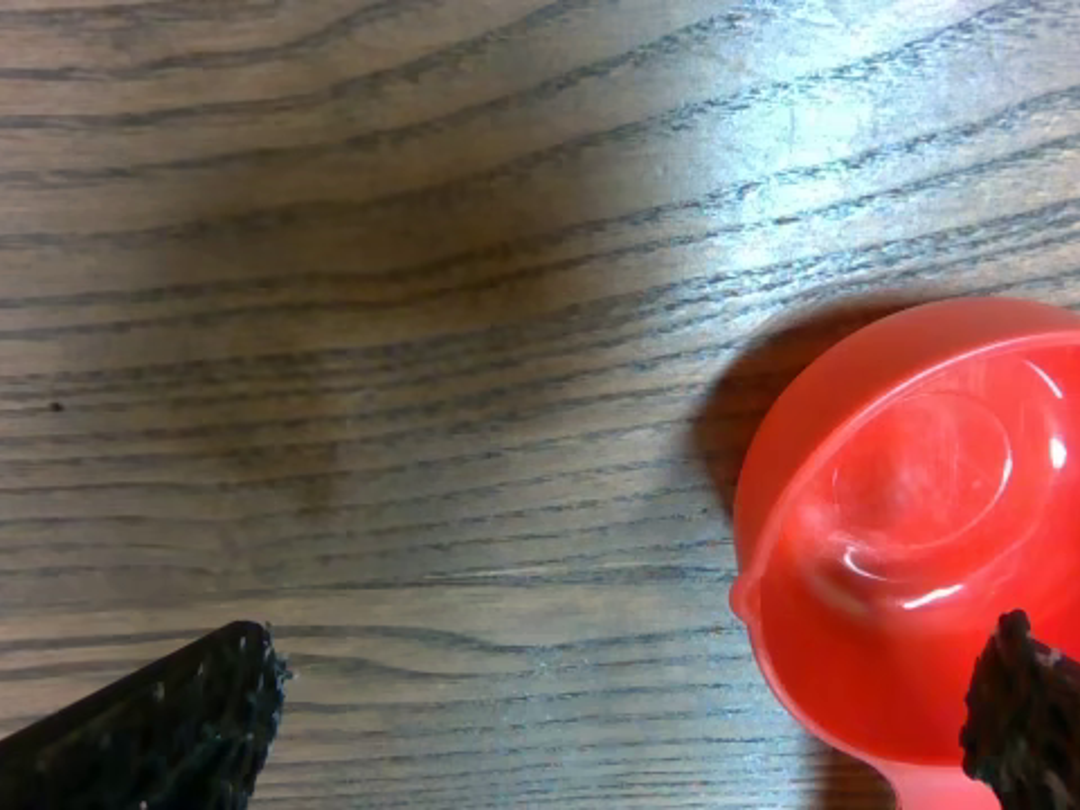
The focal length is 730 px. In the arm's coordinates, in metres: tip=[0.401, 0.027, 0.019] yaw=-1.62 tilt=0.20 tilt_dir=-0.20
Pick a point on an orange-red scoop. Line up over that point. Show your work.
Orange-red scoop: at (1018, 518)
Where the gripper would land: (626, 570)
Error right in the image ≈ 0.061 m
Error up in the image ≈ 0.012 m
Image right, in the arm's axes = (cos(yaw), sin(yaw)) = (cos(-1.62), sin(-1.62)) = (-0.049, -0.999)
Image up, in the arm's axes = (-sin(yaw), cos(yaw)) = (0.999, -0.049)
Move = error right * image right + error up * image up = 0.061 * (-0.049, -0.999) + 0.012 * (0.999, -0.049) = (0.009, -0.062) m
Target = tip + move = (0.401, 0.027) + (0.009, -0.062) = (0.410, -0.035) m
Distance to move = sqrt(0.009^2 + (-0.062)^2) = 0.063 m
Lined up to begin with (within 0.02 m)? 0.063 >= 0.02, so no
